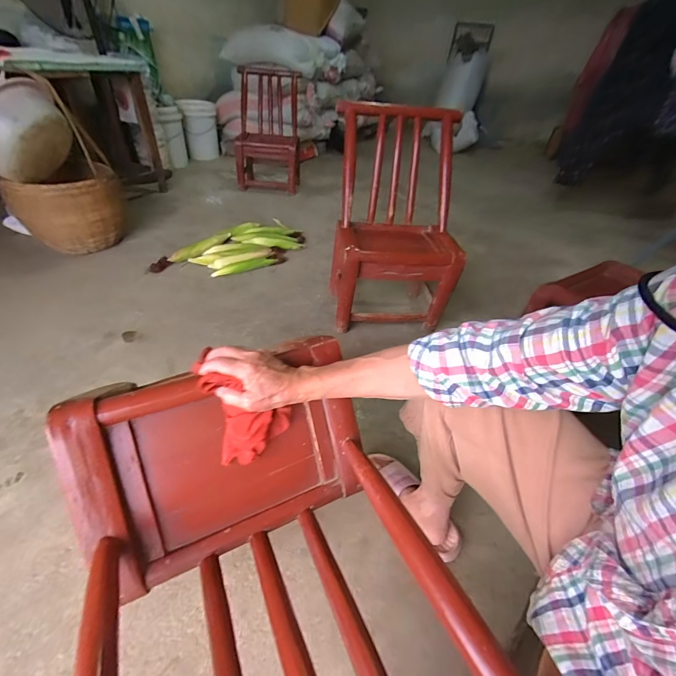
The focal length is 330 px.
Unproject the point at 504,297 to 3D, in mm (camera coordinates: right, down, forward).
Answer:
(790, -191, 1543)

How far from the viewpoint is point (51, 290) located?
128.1 centimetres

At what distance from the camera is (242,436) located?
1.458 feet

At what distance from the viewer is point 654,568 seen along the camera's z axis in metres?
0.238

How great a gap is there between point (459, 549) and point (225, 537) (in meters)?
0.479

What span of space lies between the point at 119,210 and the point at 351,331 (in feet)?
4.025

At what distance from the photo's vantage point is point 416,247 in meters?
1.074

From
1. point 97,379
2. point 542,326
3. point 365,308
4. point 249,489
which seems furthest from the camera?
point 365,308

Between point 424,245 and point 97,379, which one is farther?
point 424,245

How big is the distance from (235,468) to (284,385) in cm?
16.0

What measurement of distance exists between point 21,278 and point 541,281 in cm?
238.1

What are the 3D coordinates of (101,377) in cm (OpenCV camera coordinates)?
(-66.9, 11.0, 92.1)

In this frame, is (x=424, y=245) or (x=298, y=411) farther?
(x=424, y=245)

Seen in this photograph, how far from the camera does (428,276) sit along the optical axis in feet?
3.465

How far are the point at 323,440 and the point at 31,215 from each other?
1575mm

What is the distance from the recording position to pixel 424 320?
3.829ft

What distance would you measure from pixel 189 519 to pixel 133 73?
261.5 cm

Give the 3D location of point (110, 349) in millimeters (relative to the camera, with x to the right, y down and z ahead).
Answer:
(-712, 36, 1022)

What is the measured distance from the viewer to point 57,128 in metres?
1.184

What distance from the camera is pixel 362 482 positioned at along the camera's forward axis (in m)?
0.456

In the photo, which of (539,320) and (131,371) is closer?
(539,320)

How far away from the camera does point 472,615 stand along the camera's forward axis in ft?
1.075

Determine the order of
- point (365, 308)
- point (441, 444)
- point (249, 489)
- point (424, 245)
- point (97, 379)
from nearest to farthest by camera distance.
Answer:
point (249, 489)
point (441, 444)
point (97, 379)
point (424, 245)
point (365, 308)
